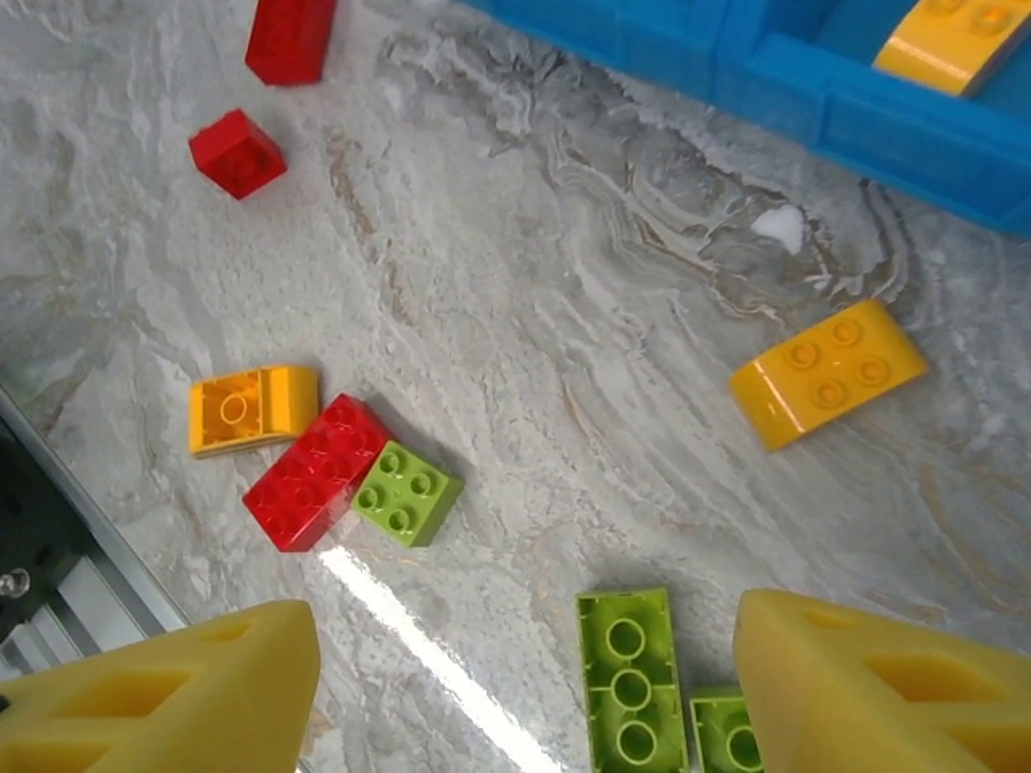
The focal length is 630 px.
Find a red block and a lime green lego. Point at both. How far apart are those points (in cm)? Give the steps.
Red block: pixel (310, 487), depth ≈ 25.7 cm
Lime green lego: pixel (632, 685), depth ≈ 21.2 cm
Offset across the image ≈ 13.8 cm
Depth offset = 25.7 - 21.2 = 4.5 cm
Distance = √(offset across the image² + depth offset²) = √(13.8² + 4.5²) = 14.5 cm
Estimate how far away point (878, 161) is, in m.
0.219
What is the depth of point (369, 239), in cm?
30.2
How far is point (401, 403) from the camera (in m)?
0.278
